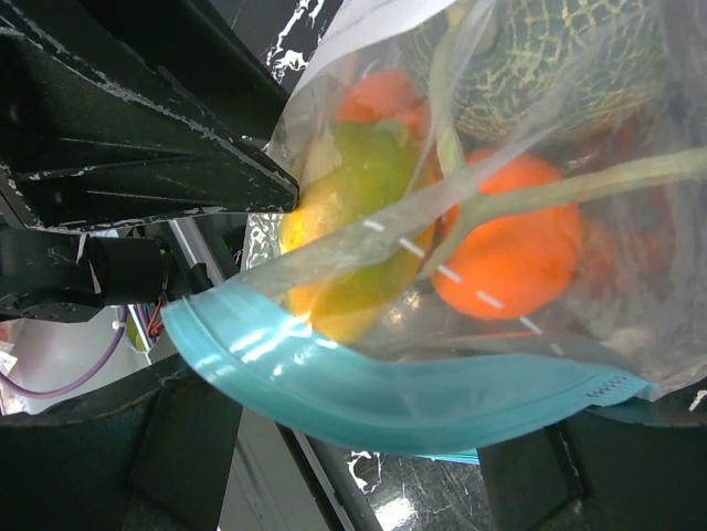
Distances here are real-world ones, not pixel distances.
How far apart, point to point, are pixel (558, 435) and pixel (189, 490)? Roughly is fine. around 0.08 m
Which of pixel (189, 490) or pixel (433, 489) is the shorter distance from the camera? pixel (189, 490)
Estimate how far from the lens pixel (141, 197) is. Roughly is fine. around 0.14 m
